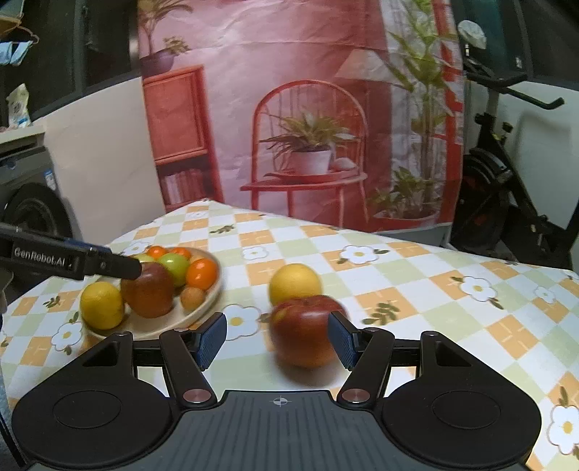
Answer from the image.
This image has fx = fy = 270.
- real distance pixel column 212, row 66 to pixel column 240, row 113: 18.4 centimetres
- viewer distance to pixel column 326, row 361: 19.8 centimetres
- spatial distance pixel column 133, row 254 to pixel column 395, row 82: 98.7 centimetres
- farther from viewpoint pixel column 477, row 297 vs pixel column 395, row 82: Pixel column 395, row 82
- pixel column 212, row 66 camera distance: 67.6 centimetres
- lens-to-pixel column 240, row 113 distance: 76.7 centimetres
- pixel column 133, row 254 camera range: 43.7 centimetres
